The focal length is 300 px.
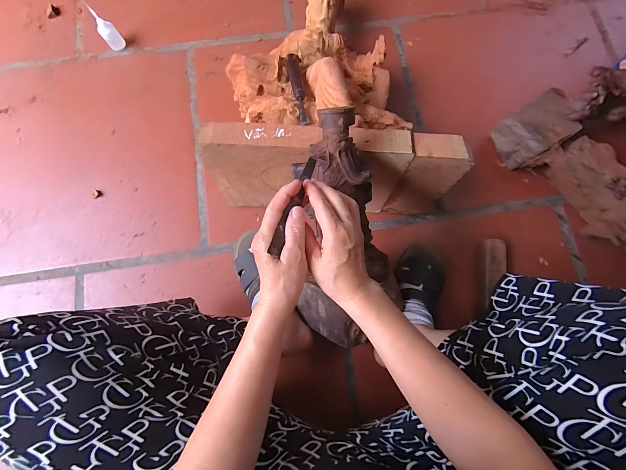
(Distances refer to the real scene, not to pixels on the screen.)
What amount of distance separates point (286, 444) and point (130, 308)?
0.304 m

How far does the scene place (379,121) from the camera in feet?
1.739

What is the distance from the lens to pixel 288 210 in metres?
0.348

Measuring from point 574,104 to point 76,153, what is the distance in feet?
3.397

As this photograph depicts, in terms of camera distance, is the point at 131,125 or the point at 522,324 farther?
the point at 131,125

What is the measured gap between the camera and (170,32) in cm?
77.3

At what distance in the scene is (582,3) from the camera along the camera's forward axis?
0.809 metres

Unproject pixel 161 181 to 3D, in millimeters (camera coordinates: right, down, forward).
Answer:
(-340, -119, 680)

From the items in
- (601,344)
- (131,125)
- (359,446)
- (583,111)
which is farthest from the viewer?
(131,125)

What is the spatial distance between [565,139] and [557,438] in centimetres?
57.4

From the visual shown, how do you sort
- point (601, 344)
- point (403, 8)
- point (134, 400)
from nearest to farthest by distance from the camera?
point (601, 344) → point (134, 400) → point (403, 8)

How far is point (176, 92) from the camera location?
72.2 centimetres

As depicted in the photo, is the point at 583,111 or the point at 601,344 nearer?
the point at 601,344

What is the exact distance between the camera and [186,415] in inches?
13.85

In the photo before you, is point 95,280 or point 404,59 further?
point 404,59

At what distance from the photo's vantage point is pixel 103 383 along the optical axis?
1.077 ft

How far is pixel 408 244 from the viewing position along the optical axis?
25.78 inches

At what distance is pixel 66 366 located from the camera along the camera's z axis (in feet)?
1.051

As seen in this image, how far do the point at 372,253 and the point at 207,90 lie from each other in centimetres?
56.8

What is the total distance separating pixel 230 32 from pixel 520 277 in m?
0.832

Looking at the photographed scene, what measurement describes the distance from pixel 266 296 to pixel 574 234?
2.296ft

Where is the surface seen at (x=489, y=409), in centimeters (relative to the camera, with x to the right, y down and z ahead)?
(16.1, 16.0, 27.8)

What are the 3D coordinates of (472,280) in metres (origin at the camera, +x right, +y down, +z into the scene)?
(0.334, 0.096, 0.636)
